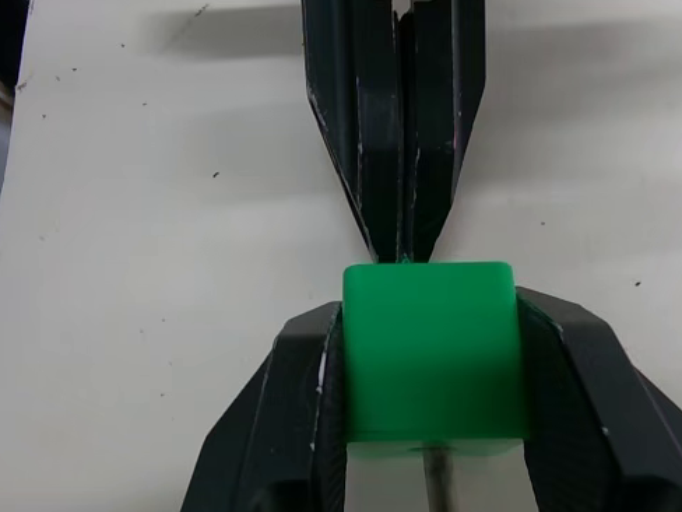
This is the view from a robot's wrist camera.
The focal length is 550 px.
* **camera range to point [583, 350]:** 6.8 centimeters
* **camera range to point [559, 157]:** 12.4 centimeters
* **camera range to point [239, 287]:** 11.7 centimeters
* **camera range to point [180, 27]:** 14.9 centimeters
